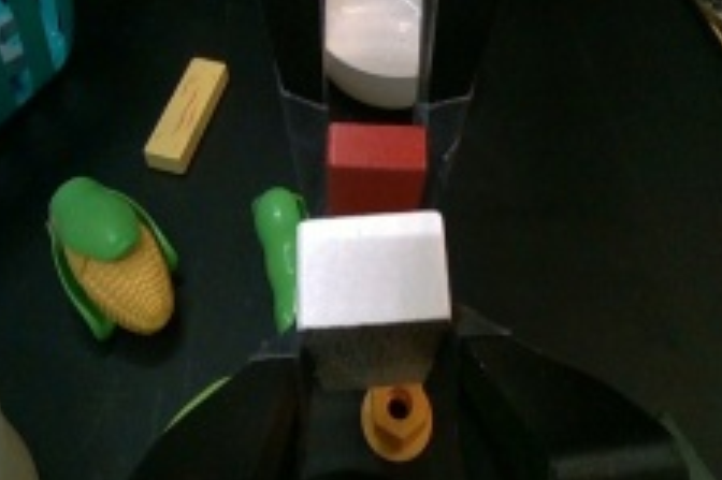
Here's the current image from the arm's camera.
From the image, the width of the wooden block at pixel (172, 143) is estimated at 0.025 meters.
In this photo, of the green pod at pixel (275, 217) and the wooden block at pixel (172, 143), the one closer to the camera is the green pod.
